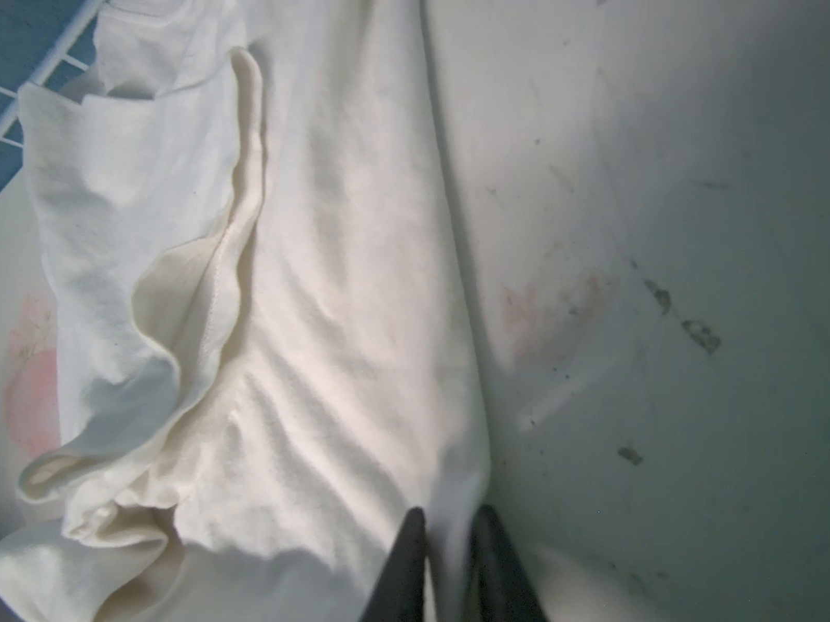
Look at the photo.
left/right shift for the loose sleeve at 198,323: Left: 9.6 centimetres.
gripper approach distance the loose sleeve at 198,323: 6.3 centimetres.
